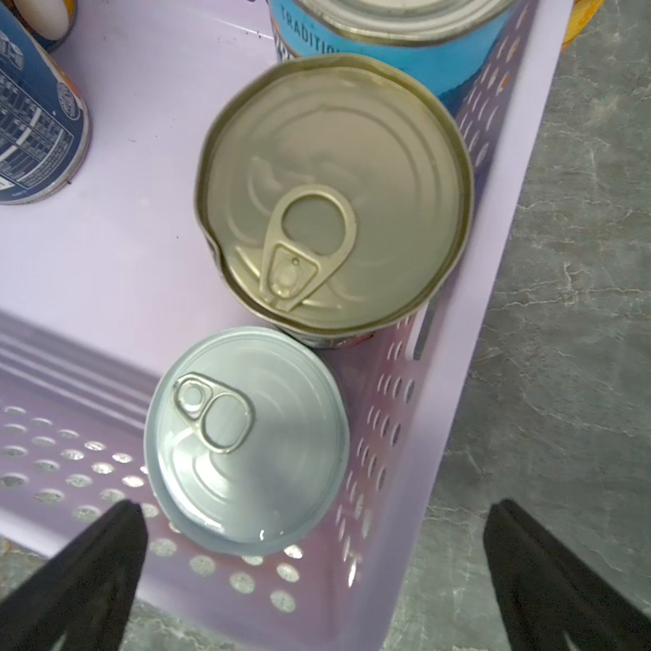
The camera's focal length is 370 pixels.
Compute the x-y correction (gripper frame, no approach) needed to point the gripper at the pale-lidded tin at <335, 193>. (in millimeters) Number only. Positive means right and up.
(6, 72)

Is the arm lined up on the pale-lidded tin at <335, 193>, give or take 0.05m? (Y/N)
N

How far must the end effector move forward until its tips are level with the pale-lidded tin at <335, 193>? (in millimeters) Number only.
37

